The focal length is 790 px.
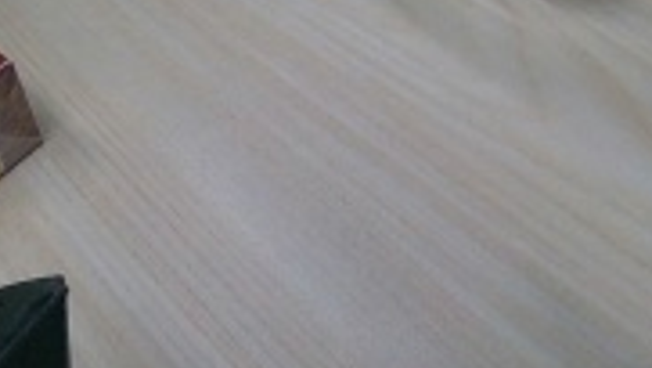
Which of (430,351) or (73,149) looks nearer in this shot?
(430,351)

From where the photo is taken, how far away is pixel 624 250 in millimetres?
156

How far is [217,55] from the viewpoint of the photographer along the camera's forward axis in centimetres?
18.4

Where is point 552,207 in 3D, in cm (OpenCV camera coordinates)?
(4.6, 0.5, 16.2)

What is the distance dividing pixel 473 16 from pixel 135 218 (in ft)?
0.32

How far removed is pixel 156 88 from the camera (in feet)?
0.58

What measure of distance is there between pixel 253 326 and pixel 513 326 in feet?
0.16

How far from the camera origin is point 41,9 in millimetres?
192

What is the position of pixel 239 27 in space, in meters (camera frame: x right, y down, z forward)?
(-0.021, -0.037, 0.191)

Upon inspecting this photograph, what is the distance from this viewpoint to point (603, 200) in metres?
0.16

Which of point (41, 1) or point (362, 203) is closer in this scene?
point (362, 203)

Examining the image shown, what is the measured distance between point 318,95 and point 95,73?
0.05m

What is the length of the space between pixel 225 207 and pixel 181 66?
1.63 inches

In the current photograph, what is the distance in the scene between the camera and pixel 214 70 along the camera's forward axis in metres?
0.18

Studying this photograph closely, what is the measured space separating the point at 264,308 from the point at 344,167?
0.122 ft

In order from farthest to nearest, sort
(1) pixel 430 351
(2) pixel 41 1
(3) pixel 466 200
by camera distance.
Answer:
(2) pixel 41 1 → (3) pixel 466 200 → (1) pixel 430 351

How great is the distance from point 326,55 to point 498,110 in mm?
41

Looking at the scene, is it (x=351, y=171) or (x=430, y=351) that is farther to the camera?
(x=351, y=171)

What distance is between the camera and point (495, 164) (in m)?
0.17

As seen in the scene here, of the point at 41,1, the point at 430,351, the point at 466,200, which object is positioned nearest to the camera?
the point at 430,351

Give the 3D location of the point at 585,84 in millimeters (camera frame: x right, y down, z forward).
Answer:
(58, -22, 183)

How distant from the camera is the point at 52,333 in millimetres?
86

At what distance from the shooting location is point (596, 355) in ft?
0.46
